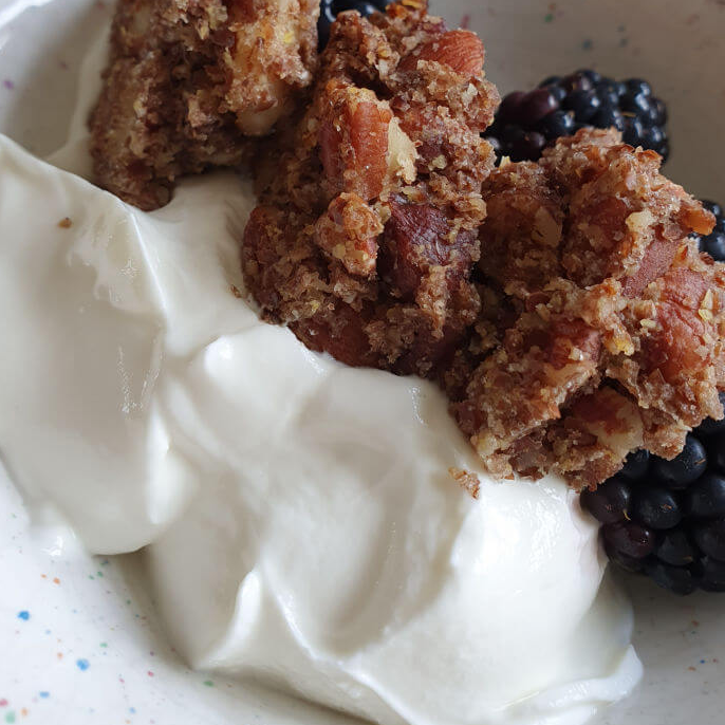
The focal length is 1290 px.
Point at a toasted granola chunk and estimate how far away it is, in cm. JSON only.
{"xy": [379, 194], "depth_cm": 13.9}
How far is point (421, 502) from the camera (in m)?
0.138
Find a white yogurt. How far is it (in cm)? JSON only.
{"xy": [275, 470], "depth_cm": 14.0}
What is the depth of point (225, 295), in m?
0.147
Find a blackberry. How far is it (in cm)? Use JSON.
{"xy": [577, 111], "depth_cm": 17.4}
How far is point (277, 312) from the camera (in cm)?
14.6
